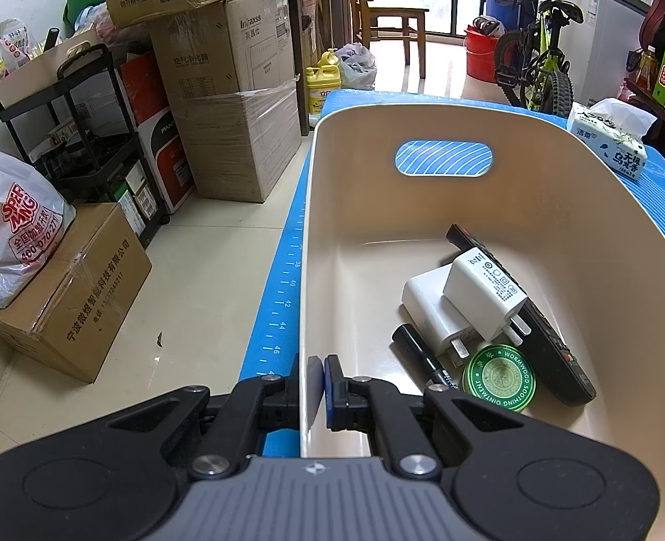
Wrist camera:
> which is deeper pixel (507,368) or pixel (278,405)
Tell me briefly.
pixel (507,368)
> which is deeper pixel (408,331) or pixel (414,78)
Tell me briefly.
pixel (414,78)
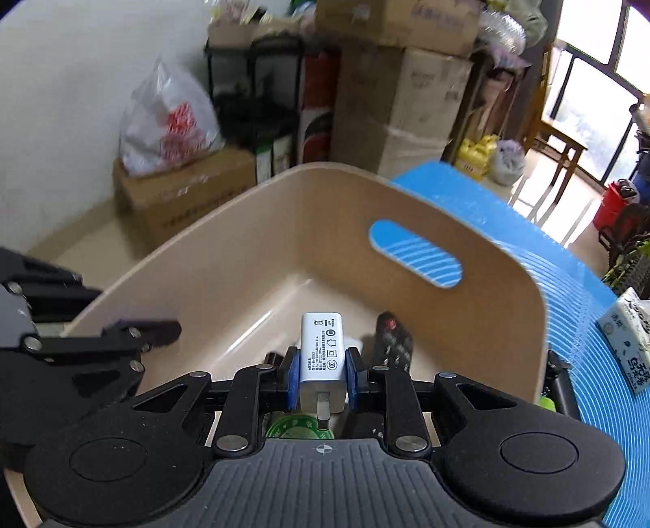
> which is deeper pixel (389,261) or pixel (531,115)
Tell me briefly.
pixel (531,115)
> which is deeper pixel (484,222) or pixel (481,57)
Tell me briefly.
pixel (481,57)
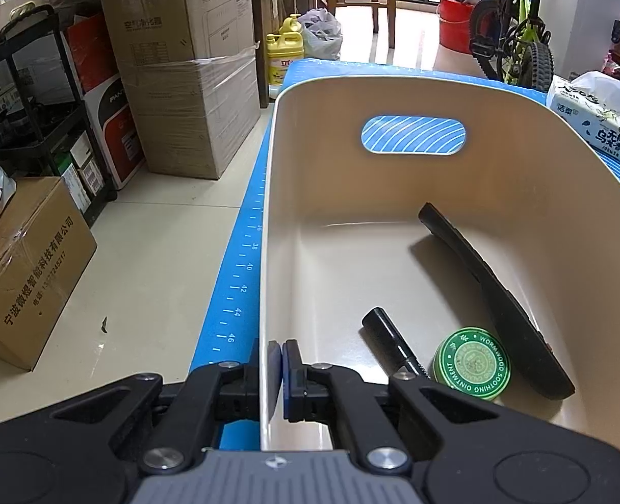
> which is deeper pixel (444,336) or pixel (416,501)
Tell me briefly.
pixel (444,336)
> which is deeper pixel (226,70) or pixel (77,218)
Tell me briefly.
pixel (226,70)
